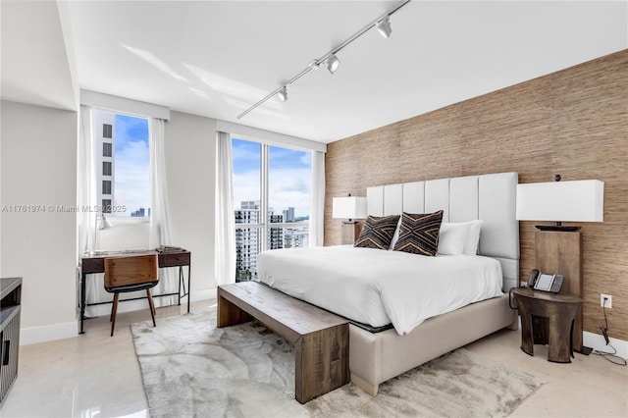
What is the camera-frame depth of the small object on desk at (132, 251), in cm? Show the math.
Opposite edges: (119, 252), (149, 251)
True span across the line of sight ≈ 35.4 cm
Apparent span = √((149 - 119)² + (252 - 251)²) = 30 px
Focal length ≈ 310 px
Depth = focal length · true span / apparent span = 310 · 35.4 / 30 = 365.8 cm
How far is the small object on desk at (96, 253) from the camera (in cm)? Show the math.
Opposite edges: (84, 253), (108, 252)
True span across the line of sight ≈ 26.5 cm
Apparent span = √((108 - 84)² + (253 - 252)²) = 24 px
Depth = focal length · true span / apparent span = 310 · 26.5 / 24 = 342.3 cm
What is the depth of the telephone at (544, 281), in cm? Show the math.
Opposite edges: (528, 279), (562, 286)
True span across the line of sight ≈ 29.5 cm
Apparent span = √((562 - 528)² + (286 - 279)²) = 35 px
Depth = focal length · true span / apparent span = 310 · 29.5 / 35 = 261.3 cm
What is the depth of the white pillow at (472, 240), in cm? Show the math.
Opposite edges: (475, 219), (470, 255)
True span across the line of sight ≈ 37.8 cm
Apparent span = √((475 - 470)² + (255 - 219)²) = 36 px
Depth = focal length · true span / apparent span = 310 · 37.8 / 36 = 325.5 cm
